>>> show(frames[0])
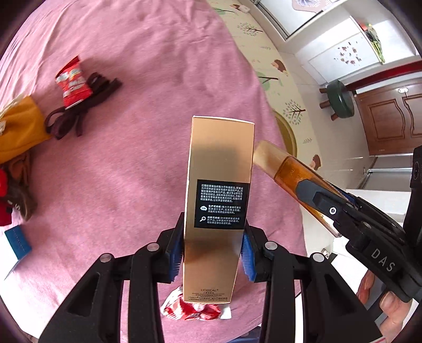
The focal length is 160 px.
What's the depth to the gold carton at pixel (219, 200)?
roughly 9 cm

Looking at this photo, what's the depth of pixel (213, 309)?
roughly 16 cm

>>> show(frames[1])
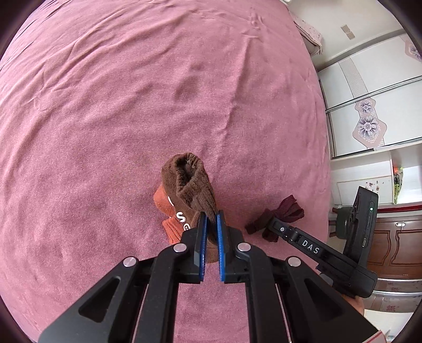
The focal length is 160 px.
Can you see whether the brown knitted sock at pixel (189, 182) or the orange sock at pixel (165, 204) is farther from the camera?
the orange sock

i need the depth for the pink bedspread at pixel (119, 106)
roughly 17 cm

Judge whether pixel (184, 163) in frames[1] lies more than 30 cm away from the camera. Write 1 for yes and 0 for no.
0

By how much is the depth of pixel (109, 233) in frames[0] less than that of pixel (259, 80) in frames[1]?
12 cm

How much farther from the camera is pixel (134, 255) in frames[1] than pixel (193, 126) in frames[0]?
7 cm

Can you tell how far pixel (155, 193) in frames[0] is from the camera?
roughly 17 cm

